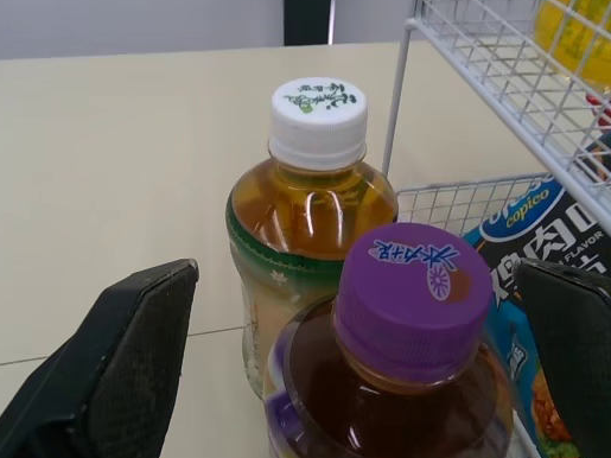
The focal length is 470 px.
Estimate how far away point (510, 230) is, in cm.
22.3
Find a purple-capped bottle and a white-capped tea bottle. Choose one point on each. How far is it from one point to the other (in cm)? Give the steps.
Purple-capped bottle: pixel (409, 300), depth ≈ 7.9 cm
White-capped tea bottle: pixel (314, 170), depth ≈ 14.2 cm
Offset in the image plane ≈ 3.5 cm
Depth offset = 14.2 − 7.9 = 6.3 cm
Straight-line distance = √(offset in the image plane² + depth offset²) = √(3.5² + 6.3²) = 7.2 cm
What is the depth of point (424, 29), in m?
0.199
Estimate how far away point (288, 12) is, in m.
0.650
